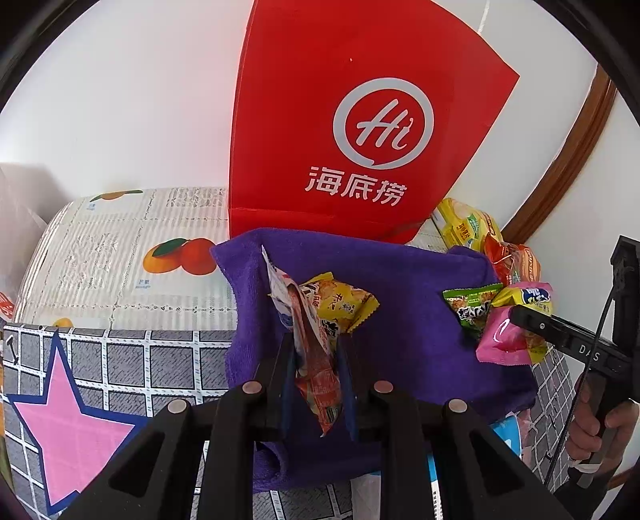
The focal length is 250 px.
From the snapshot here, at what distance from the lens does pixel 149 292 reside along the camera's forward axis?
0.190 meters

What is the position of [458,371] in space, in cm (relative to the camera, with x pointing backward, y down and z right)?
(-22.3, 10.2, 15.6)

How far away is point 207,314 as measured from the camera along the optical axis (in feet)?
0.646

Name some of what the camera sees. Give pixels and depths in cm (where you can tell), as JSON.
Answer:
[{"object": "green packet", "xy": [472, 308], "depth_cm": 24.0}, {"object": "purple towel", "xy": [400, 280], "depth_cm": 26.8}, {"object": "fruit-print mat", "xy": [128, 256], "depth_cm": 20.3}, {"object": "small yellow packet", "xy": [343, 303], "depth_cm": 17.4}, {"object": "pink star", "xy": [72, 404]}]

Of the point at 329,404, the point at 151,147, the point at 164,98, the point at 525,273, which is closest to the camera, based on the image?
the point at 329,404

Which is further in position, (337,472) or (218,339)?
(218,339)

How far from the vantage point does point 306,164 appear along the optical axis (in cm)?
18.4

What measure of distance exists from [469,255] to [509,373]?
176mm

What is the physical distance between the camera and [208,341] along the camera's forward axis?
0.595 feet

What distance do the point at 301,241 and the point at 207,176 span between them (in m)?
0.172

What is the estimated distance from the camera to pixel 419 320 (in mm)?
249

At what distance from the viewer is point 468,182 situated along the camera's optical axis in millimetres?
380

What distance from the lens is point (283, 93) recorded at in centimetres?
12.9

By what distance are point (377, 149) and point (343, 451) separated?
0.240 meters

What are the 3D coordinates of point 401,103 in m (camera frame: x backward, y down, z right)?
(-0.140, -0.129, 0.063)

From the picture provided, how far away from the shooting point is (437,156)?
18.6 centimetres

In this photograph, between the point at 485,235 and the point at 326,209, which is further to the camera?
the point at 485,235

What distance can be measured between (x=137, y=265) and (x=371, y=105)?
0.254 metres
